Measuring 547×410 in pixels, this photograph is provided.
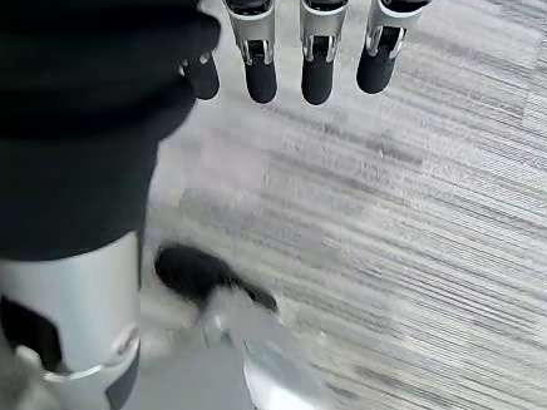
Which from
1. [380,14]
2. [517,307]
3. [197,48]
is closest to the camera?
[197,48]

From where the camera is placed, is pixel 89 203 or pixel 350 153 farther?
pixel 350 153

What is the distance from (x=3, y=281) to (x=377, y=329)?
0.554m

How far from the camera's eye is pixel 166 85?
0.064 metres

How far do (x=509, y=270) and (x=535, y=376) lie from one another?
14.6cm

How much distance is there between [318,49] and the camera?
0.163 m

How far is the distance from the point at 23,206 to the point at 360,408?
58.0 cm

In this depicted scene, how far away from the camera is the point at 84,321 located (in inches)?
3.08

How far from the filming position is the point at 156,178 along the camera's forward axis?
23.67 inches

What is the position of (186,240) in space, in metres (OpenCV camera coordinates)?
(-0.128, 0.051, 0.587)

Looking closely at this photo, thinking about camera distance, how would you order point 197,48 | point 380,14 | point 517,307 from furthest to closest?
point 517,307 → point 380,14 → point 197,48

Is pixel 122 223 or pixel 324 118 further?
pixel 324 118

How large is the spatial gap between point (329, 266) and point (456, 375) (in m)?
0.226

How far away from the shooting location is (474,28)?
0.641 meters

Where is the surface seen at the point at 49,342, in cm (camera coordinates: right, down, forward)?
(-4.3, 2.6, 7.7)

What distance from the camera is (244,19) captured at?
0.439 feet

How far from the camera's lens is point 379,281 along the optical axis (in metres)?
0.574

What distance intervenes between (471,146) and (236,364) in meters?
0.531

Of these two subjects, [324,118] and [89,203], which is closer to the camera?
[89,203]

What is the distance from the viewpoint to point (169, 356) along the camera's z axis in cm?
21.7

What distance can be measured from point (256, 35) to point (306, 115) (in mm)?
483

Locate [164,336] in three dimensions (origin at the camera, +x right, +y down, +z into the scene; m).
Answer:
(-0.152, 0.185, 0.568)

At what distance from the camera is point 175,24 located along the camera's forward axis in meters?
0.057
